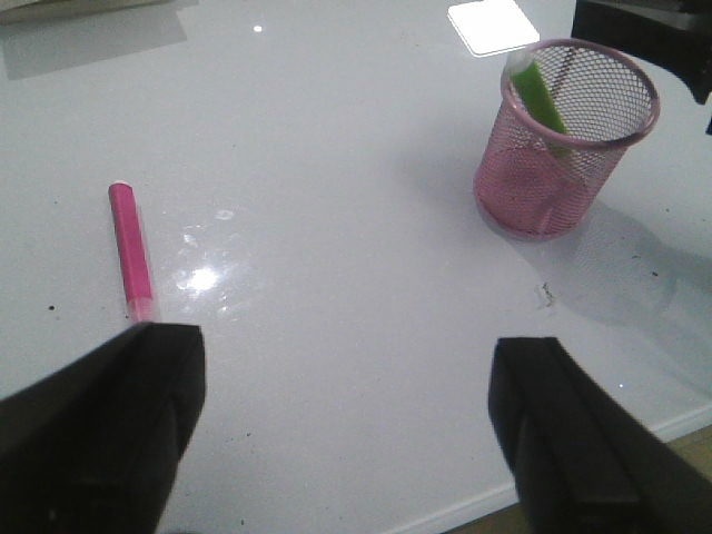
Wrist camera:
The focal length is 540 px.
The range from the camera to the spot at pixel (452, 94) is 454 mm.
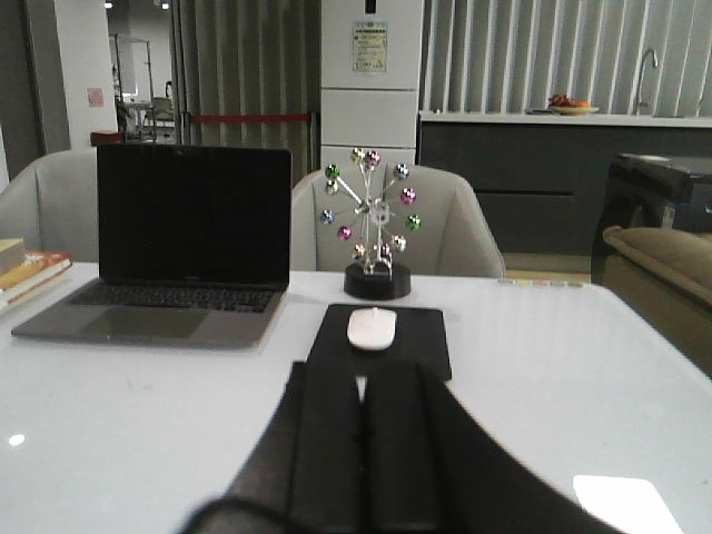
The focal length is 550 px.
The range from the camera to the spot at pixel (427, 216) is 1063 mm.
